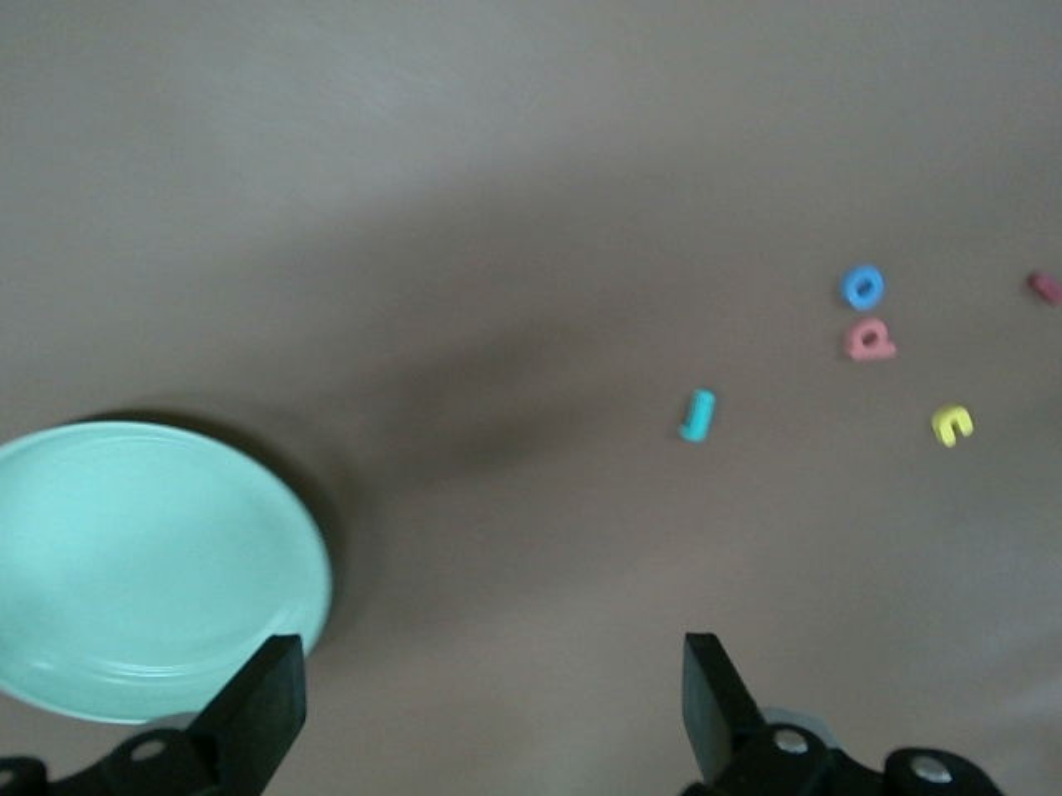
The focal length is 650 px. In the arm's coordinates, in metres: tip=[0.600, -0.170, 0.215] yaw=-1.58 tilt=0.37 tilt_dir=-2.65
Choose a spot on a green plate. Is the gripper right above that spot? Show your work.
Green plate: pixel (156, 551)
Spot straight below the gripper: (444, 360)
Error right in the image ≈ -0.175 m
Error up in the image ≈ -0.099 m
Image right, in the arm's axes = (cos(yaw), sin(yaw)) = (cos(-1.58), sin(-1.58)) = (-0.009, -1.000)
Image up, in the arm's axes = (-sin(yaw), cos(yaw)) = (1.000, -0.009)
Move = error right × image right + error up × image up = -0.175 × (-0.009, -1.000) + (-0.099) × (1.000, -0.009) = (-0.097, 0.176) m
Goal = tip + move = (0.600, -0.170) + (-0.097, 0.176) = (0.503, 0.006) m
Length of the move = √((-0.097)² + 0.176²) = 0.201 m
Lined up (within 0.02 m)? 0.201 ≥ 0.02, so no
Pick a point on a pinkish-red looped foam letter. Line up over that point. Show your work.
Pinkish-red looped foam letter: pixel (868, 340)
Spot straight below the gripper: (444, 360)
Error right in the image ≈ 0.273 m
Error up in the image ≈ -0.009 m, ignoring height (the point only appears above the landing spot because of the viewpoint)
Image right, in the arm's axes = (cos(yaw), sin(yaw)) = (cos(-1.58), sin(-1.58)) = (-0.009, -1.000)
Image up, in the arm's axes = (-sin(yaw), cos(yaw)) = (1.000, -0.009)
Move = error right × image right + error up × image up = 0.273 × (-0.009, -1.000) + (-0.009) × (1.000, -0.009) = (-0.011, -0.273) m
Goal = tip + move = (0.600, -0.170) + (-0.011, -0.273) = (0.589, -0.443) m
Length of the move = √((-0.011)² + (-0.273)²) = 0.273 m
Lined up to begin with (within 0.02 m)? 0.273 ≥ 0.02, so no
